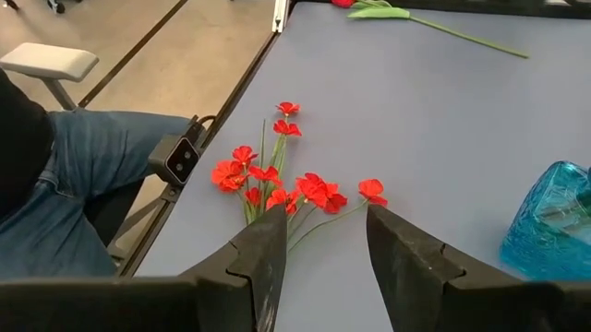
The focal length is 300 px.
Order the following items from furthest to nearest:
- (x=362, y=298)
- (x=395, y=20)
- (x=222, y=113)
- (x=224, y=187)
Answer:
(x=395, y=20)
(x=222, y=113)
(x=224, y=187)
(x=362, y=298)

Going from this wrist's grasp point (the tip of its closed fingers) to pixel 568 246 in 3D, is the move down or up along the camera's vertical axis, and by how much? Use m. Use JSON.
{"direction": "down", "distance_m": 0.036}

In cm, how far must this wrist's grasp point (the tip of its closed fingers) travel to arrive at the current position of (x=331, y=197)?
20.3

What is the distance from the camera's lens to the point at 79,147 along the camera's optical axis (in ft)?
2.23

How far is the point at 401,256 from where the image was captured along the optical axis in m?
0.08

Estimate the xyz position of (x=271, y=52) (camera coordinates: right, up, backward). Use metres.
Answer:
(-0.047, 0.191, -0.496)

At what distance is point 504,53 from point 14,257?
866 mm

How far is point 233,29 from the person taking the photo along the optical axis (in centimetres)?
209.0

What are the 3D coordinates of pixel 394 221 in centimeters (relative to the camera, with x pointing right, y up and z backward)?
(2.8, -1.6, -8.8)

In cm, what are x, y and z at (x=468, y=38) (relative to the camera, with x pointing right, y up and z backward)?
(26.2, 20.0, -45.8)

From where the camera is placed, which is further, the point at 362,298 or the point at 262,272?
the point at 362,298

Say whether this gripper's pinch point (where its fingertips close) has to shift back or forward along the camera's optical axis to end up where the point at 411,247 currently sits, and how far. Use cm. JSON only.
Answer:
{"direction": "back", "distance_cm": 3.8}

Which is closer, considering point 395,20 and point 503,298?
point 503,298

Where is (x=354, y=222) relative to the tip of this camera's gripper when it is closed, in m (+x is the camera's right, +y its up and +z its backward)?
(0.046, -0.039, -0.200)

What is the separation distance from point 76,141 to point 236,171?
55.5 centimetres

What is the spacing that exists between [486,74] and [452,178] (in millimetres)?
188

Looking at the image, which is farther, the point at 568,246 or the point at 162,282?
the point at 568,246

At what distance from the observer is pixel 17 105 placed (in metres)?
0.54

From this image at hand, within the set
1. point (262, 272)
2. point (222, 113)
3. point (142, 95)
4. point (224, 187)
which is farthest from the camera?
point (142, 95)

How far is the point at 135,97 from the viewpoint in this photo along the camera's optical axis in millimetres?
1801

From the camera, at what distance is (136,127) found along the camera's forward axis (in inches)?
29.60

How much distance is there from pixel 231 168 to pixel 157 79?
1.81 meters

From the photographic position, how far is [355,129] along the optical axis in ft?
1.25

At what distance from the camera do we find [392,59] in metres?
0.45

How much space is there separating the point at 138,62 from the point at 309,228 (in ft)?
7.08

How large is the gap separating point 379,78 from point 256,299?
418mm

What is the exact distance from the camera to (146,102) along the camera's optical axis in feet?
5.76
